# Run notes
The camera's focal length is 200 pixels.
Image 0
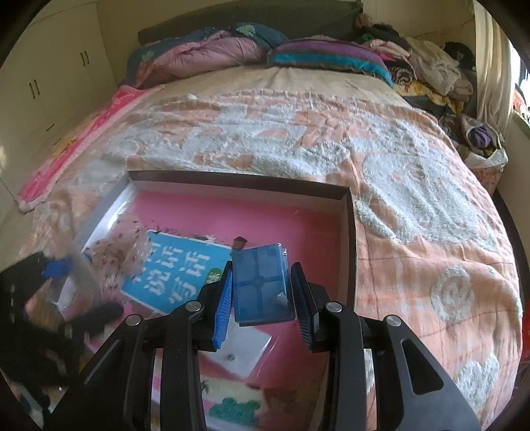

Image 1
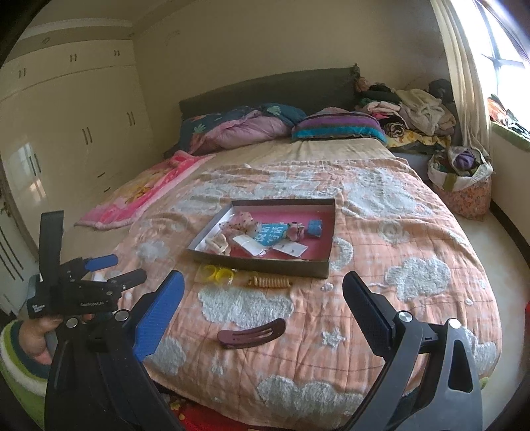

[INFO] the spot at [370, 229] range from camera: 16 inches.
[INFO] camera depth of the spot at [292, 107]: 55 inches.
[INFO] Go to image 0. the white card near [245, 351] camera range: 5 inches.
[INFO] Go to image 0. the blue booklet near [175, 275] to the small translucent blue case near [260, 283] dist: 5 inches.
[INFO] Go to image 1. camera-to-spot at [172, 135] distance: 102 inches.
